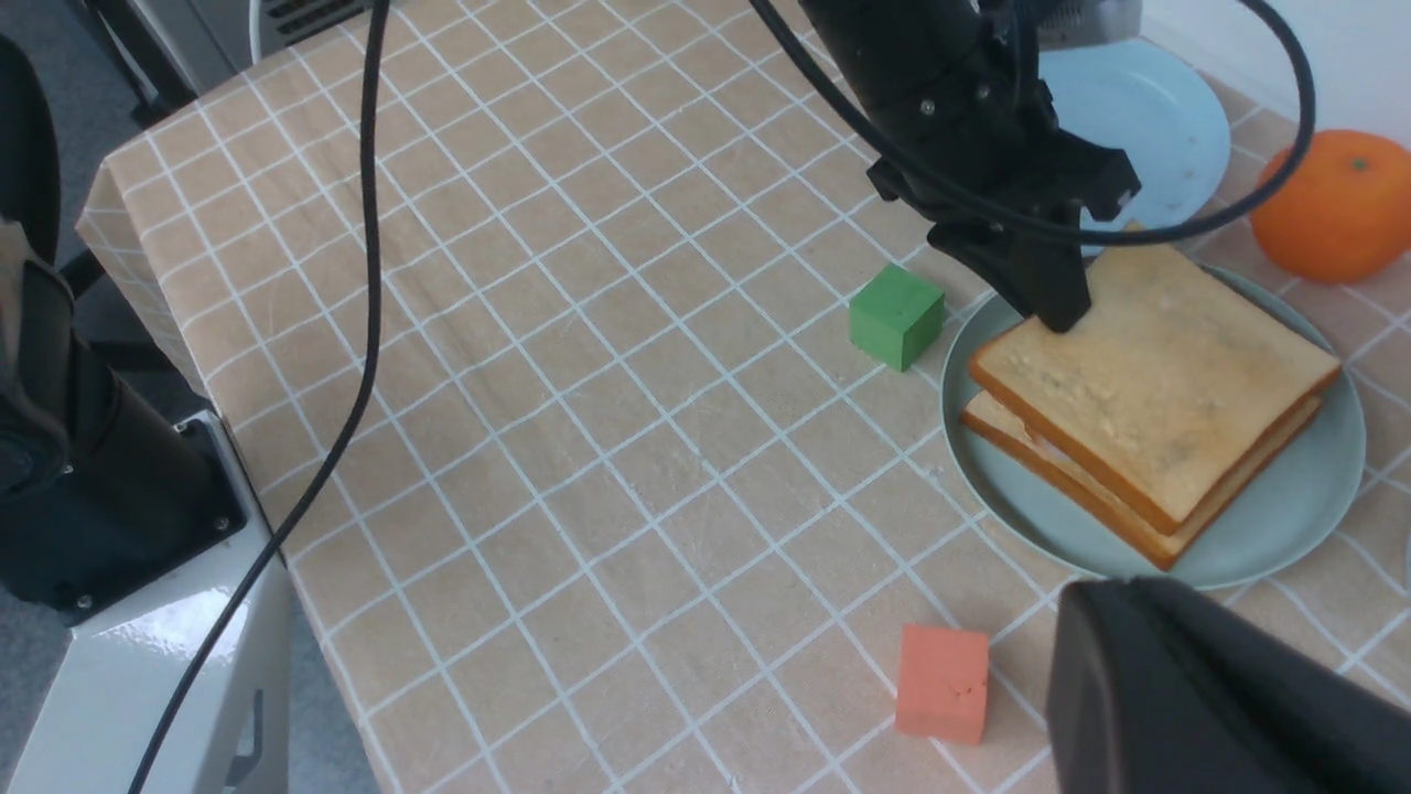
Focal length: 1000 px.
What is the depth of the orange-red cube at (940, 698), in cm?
40.5
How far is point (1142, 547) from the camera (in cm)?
44.3
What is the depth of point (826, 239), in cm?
58.0
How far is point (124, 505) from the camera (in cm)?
47.0
